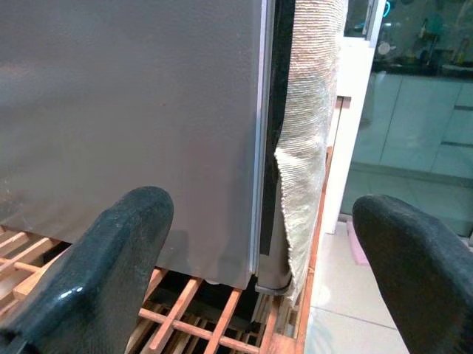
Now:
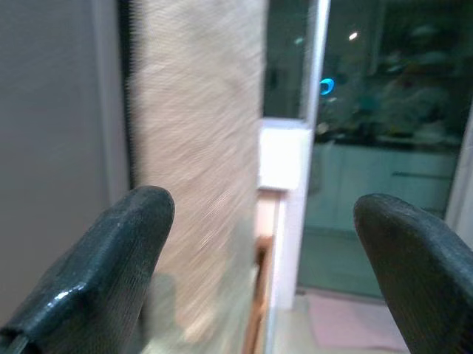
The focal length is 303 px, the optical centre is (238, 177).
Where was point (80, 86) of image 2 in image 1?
out of view
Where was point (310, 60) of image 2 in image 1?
out of view
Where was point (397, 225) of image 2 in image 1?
on the gripper
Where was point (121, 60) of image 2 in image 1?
out of view
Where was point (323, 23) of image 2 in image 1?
out of view
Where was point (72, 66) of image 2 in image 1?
out of view
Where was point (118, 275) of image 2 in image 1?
on the gripper
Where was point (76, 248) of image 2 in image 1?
on the gripper
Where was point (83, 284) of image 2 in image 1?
on the gripper
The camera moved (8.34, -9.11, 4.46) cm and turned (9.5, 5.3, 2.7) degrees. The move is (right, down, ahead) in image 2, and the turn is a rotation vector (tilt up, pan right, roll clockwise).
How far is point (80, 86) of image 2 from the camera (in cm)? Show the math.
Same point in image 1: out of view, so can't triangulate
Estimated depth ~ 14.2 cm
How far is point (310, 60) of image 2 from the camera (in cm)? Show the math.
Same point in image 1: out of view, so can't triangulate
Estimated depth ~ 112.2 cm
